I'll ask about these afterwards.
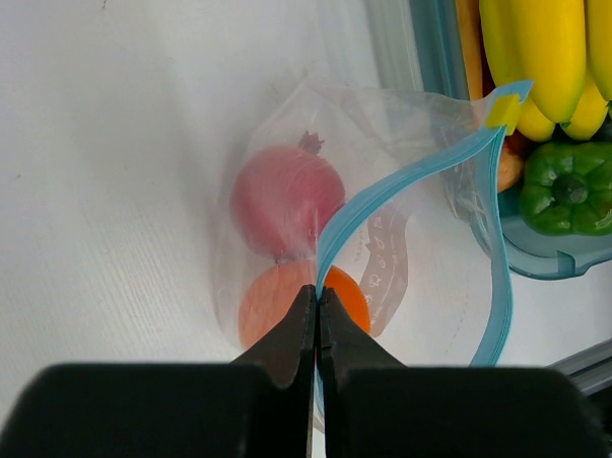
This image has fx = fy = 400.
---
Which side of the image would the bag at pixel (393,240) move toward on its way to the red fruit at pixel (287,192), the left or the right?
left
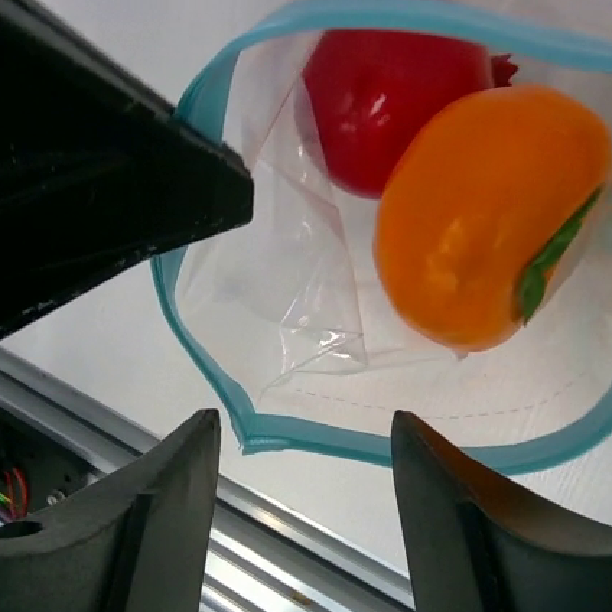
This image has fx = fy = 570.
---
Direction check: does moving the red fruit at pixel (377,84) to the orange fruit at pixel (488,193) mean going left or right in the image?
right
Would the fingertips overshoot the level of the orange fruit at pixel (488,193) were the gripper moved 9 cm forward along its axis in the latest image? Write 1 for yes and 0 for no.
1
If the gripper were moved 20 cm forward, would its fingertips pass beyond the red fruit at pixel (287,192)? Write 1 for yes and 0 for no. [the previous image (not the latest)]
1
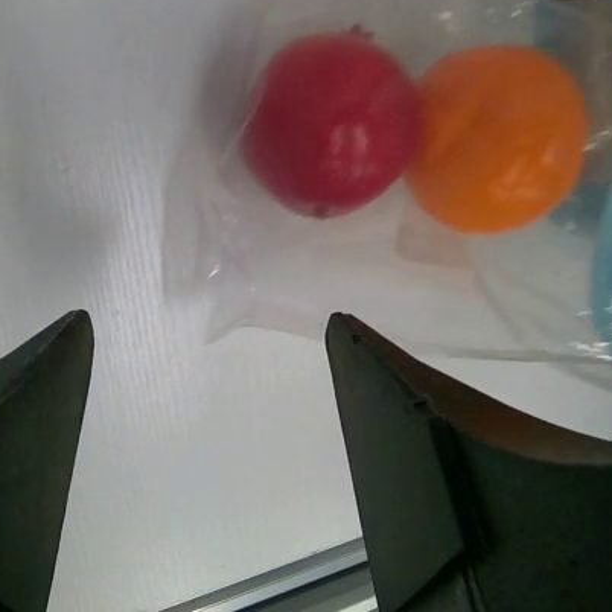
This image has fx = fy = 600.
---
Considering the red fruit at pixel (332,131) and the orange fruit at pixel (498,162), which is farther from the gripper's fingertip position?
orange fruit
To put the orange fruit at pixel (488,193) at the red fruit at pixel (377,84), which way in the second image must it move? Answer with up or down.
up
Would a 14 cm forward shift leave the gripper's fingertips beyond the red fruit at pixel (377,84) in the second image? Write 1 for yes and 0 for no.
1
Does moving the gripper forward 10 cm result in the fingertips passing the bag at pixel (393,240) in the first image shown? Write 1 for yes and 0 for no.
0
